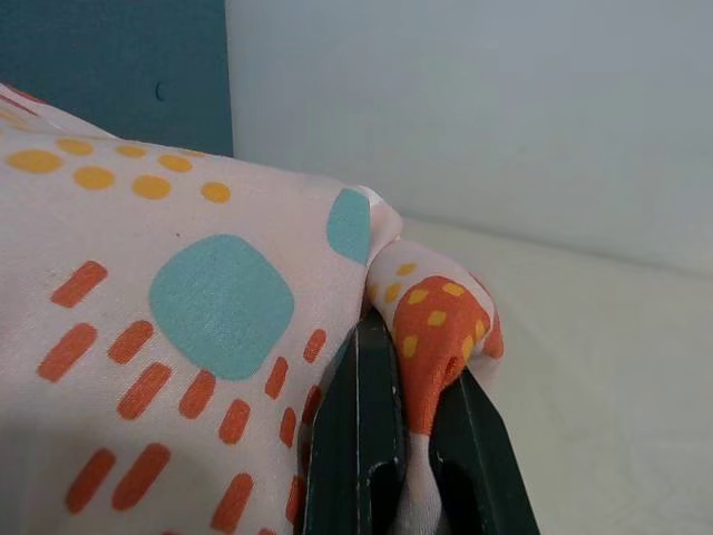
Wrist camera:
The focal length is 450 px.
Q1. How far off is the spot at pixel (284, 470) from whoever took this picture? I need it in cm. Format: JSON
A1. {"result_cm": 7.2}

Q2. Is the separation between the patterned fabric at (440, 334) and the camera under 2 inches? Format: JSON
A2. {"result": false}

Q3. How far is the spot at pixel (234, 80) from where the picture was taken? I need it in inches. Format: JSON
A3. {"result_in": 31.1}

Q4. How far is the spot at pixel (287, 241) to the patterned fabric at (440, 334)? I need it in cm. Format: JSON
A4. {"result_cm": 3.7}

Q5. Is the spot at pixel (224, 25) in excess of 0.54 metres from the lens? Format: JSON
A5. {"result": true}

